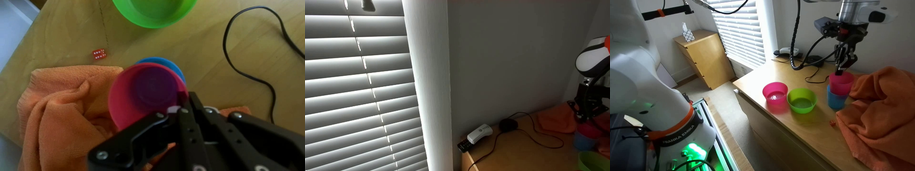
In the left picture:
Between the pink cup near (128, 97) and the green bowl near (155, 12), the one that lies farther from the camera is the green bowl.
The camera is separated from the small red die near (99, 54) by 277 millimetres.
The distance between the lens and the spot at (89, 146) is 234 millimetres.
